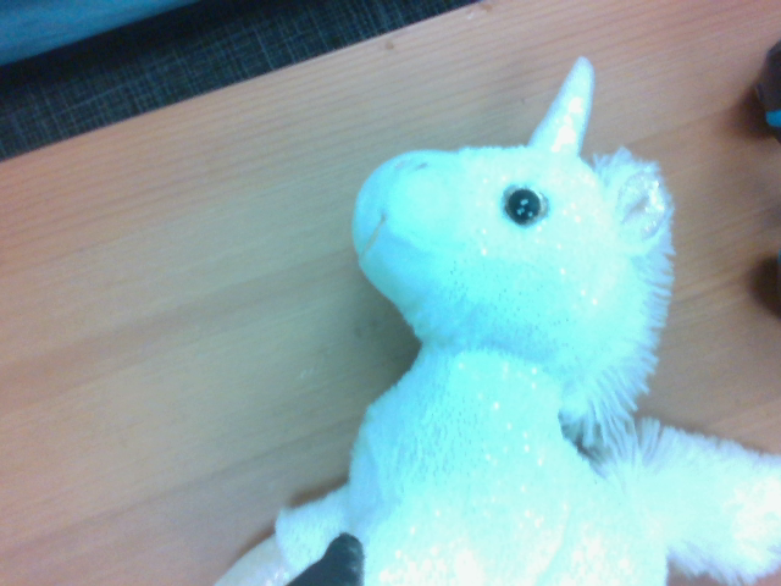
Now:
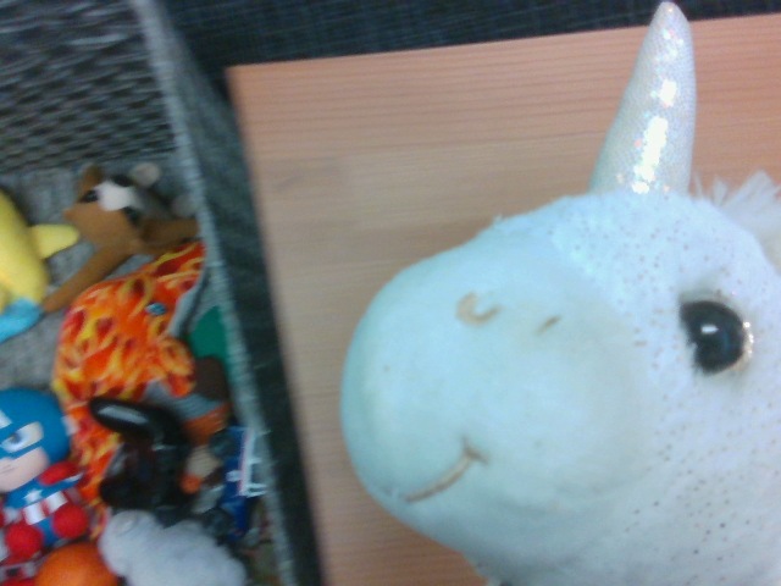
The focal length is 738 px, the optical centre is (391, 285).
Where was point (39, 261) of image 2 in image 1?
out of view
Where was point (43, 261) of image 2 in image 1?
out of view
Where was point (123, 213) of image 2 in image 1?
out of view
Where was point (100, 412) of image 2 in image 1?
out of view
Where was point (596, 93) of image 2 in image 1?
[74, 199]
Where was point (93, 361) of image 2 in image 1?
out of view
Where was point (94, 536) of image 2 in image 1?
out of view
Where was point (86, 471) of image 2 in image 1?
out of view
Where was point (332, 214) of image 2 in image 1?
out of view
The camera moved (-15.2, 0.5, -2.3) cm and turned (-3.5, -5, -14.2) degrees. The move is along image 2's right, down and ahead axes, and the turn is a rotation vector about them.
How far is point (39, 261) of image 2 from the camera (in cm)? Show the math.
Same point in image 1: out of view, so can't triangulate
Depth by eye ≈ 80.1 cm
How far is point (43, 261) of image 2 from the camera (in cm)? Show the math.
Same point in image 1: out of view, so can't triangulate
Depth by eye ≈ 81.4 cm
